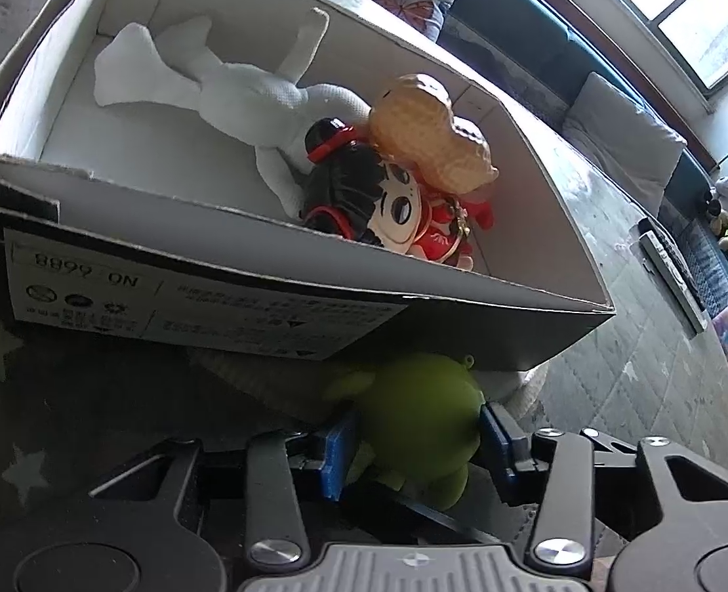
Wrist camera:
Quick one: depth of point (665, 566)?
About 2.0 inches.
Can you tell how far point (180, 481) is from the camera?
About 3.1 inches.
From where this photo was taken, how far away is point (715, 259)?
About 71.3 inches.
I need the actual distance from point (199, 464) to point (715, 259), not the on-screen one.
About 93.8 inches.
Less than 19 inches from the camera: is that where point (244, 87) is?
Yep.
